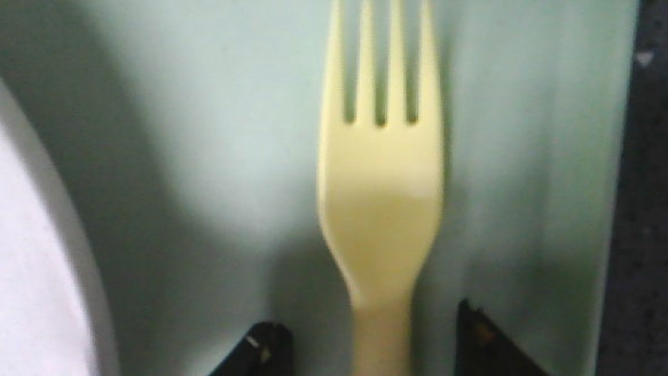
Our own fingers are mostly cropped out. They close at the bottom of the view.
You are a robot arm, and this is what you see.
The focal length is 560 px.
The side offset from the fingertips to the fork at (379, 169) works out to 1 mm to the right.
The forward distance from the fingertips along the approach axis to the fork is 10 mm.
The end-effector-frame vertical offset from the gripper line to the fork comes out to 38 mm up.
